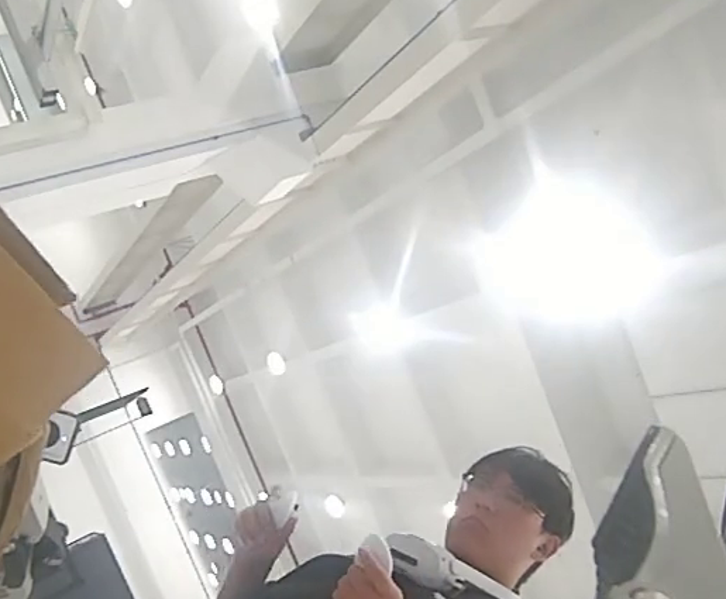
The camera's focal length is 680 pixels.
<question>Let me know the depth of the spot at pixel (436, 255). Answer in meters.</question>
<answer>6.633 meters</answer>
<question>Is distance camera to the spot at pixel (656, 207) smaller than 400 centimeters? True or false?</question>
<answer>False</answer>
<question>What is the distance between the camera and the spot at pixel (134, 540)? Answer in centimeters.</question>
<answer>627.5 centimeters</answer>
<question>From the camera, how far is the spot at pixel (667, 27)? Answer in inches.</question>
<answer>193.3 inches</answer>
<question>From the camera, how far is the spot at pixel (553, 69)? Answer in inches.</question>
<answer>221.6 inches</answer>
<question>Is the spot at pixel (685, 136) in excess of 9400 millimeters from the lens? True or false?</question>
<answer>False</answer>
